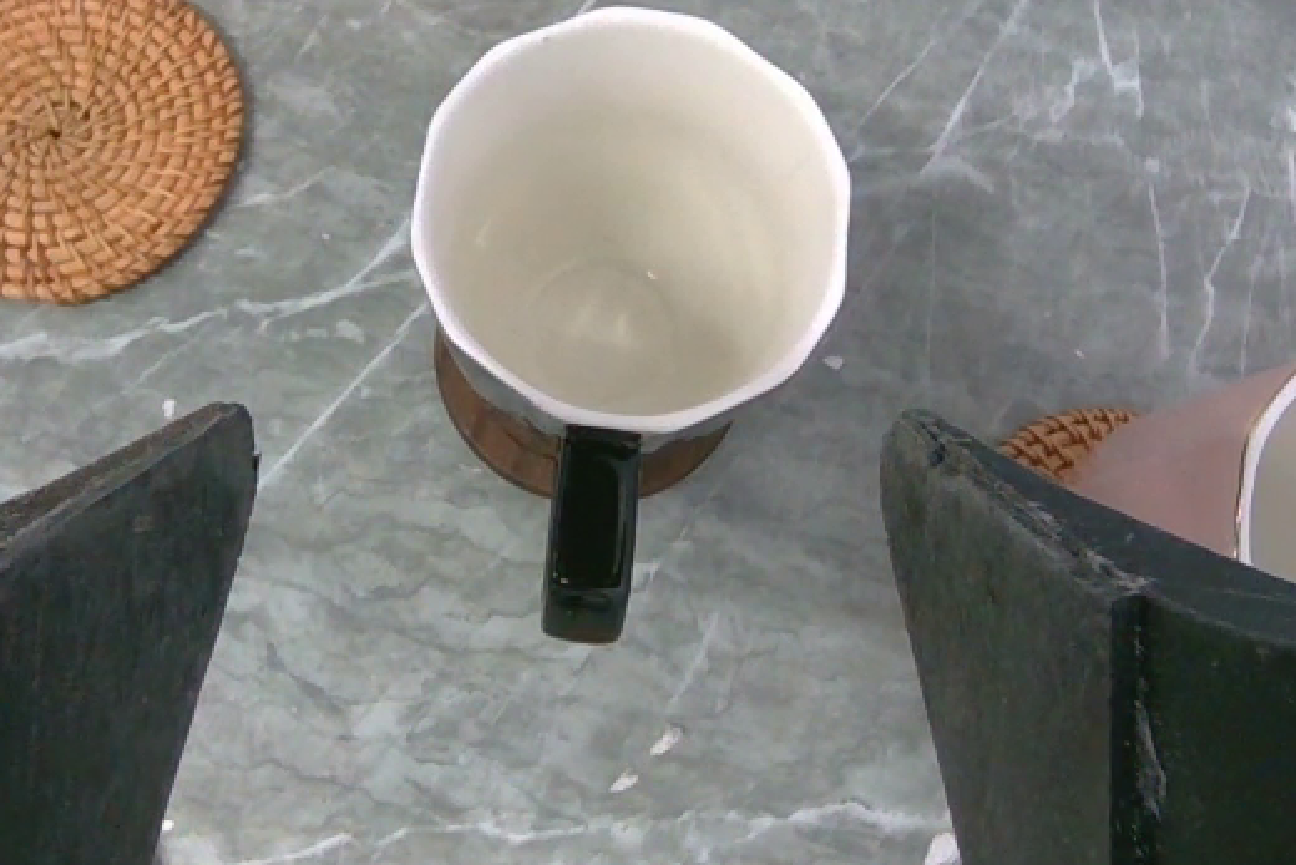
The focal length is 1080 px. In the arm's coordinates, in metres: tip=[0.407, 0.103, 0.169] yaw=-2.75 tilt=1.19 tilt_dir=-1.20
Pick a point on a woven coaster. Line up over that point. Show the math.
Woven coaster: pixel (63, 93)
Spot straight below the gripper: (563, 492)
Gap right in the image ≈ -0.151 m
Gap up in the image ≈ 0.129 m
Image right, in the arm's axes = (cos(yaw), sin(yaw)) = (cos(-2.75), sin(-2.75)) = (-0.924, -0.382)
Image up, in the arm's axes = (-sin(yaw), cos(yaw)) = (0.382, -0.924)
Move = gap right × image right + gap up × image up = -0.151 × (-0.924, -0.382) + 0.129 × (0.382, -0.924) = (0.189, -0.062) m
New position = tip + move = (0.407, 0.103) + (0.189, -0.062) = (0.596, 0.041) m
Length of the move = √(0.189² + (-0.062)²) = 0.199 m
Lined up already (within 0.02 m)? 0.199 ≥ 0.02, so no
